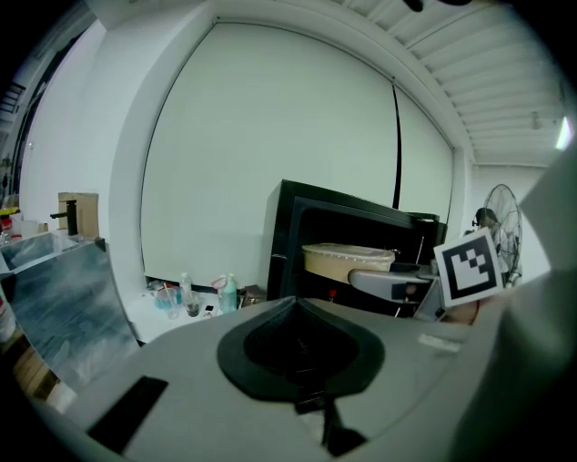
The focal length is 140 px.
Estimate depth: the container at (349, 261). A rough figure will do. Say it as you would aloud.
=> Nineteen centimetres.
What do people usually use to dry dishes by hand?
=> A dish towel
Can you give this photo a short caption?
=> Lidded tub at a black open-fronted box
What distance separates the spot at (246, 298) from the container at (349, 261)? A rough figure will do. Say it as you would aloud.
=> Seventy centimetres.
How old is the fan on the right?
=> The photo can't tell me how old the fan is.
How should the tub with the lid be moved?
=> Keep it level and support it from below so that nothing inside spills.
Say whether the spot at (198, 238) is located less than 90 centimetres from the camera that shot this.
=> Yes.
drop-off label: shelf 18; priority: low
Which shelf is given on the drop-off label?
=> The drop-off label gives shelf 18.
